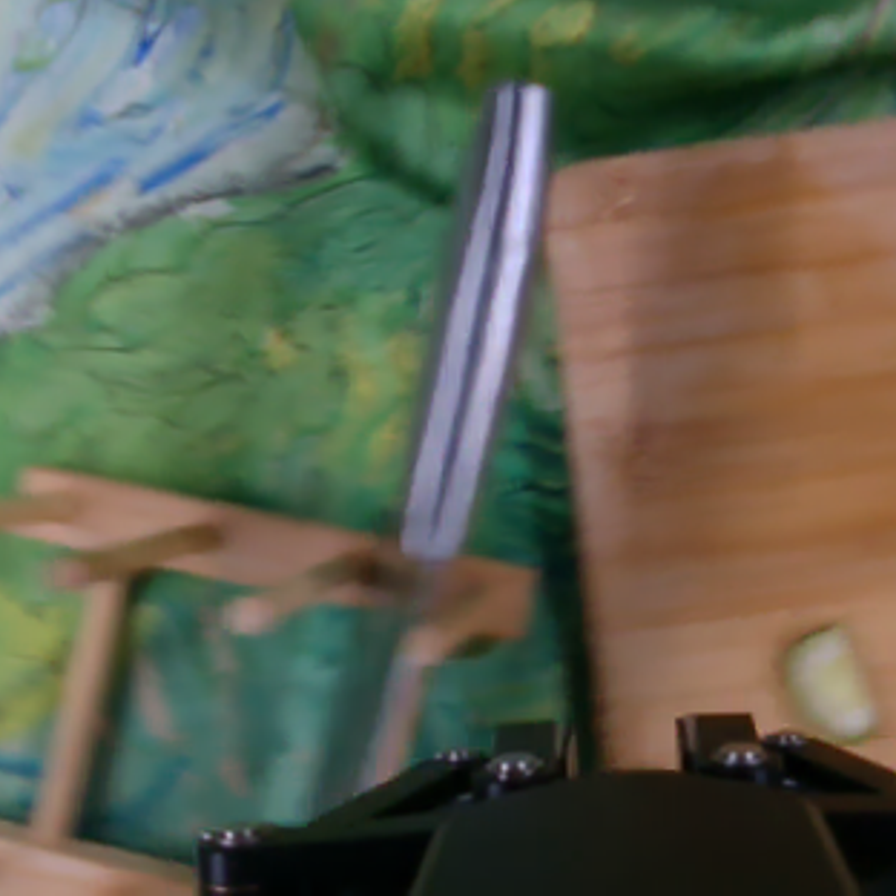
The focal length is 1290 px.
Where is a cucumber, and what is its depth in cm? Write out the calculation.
Pixel: (822, 676)
Opposite edges: (794, 701), (862, 676)
Size in pixels = √((862 − 794)² + (701 − 676)²) = 72 px
Physical size ≈ 2.1 cm
Depth = focal length × physical size ÷ size in pixels = 1290 × 2.1 ÷ 72 = 37.6 cm
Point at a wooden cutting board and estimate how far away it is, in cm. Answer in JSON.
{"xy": [831, 282], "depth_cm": 38.5}
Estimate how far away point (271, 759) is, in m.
0.40
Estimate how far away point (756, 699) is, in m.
0.39
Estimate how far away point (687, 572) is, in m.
0.39
